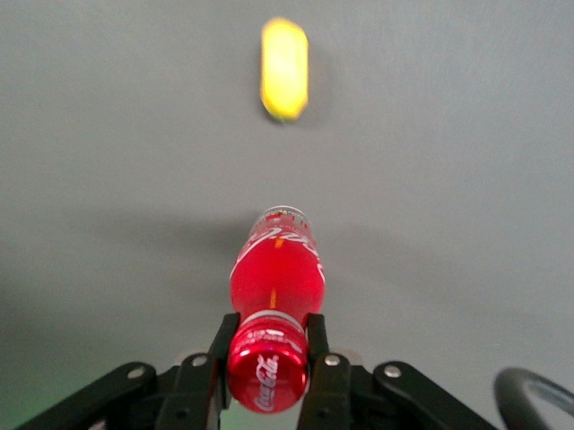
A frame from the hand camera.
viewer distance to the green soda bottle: not in this picture
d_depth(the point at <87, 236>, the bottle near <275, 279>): 237 mm
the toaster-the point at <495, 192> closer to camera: not visible
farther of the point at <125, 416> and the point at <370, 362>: the point at <370, 362>
